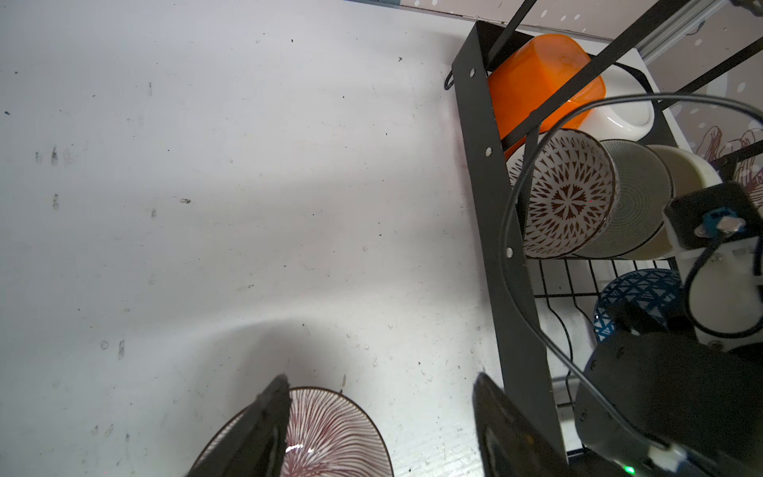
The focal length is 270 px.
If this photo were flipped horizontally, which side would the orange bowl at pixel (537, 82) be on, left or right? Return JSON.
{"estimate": "left"}
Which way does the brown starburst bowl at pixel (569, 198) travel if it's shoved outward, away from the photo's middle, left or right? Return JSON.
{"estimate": "right"}
